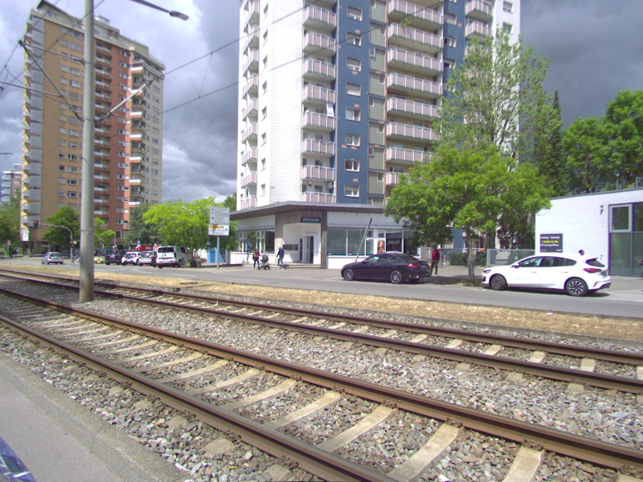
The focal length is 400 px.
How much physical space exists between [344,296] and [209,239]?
24605 mm

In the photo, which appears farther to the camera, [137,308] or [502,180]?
[502,180]

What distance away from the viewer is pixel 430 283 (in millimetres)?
19867

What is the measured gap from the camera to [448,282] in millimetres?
20251

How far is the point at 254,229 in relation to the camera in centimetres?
3774

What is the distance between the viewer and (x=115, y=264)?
46743 mm

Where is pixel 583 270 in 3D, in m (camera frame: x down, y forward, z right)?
(1.00, 14.29, 9.09)

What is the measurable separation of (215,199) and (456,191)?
25.0 metres

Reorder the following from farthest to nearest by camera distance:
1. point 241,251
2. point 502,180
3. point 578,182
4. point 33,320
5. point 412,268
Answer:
point 578,182, point 241,251, point 412,268, point 502,180, point 33,320

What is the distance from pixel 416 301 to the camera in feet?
38.3

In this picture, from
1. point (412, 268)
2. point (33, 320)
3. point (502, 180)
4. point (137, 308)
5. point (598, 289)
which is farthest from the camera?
point (412, 268)

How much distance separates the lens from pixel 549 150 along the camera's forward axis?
39084 mm

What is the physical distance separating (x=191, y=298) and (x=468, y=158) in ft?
41.7

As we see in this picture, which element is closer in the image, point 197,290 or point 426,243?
point 197,290

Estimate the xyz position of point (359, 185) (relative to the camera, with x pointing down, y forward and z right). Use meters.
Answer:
(-5.99, 44.75, 4.16)

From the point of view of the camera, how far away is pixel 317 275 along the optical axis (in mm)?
26333

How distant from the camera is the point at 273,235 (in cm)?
4186

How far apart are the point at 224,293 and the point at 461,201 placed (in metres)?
12.6

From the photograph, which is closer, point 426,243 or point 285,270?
point 426,243

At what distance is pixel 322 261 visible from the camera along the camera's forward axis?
3100cm

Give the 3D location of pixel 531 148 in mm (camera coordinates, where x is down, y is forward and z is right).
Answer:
(-8000, 36202, 18561)

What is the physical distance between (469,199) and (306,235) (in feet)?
51.1

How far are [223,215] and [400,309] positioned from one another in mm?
23370
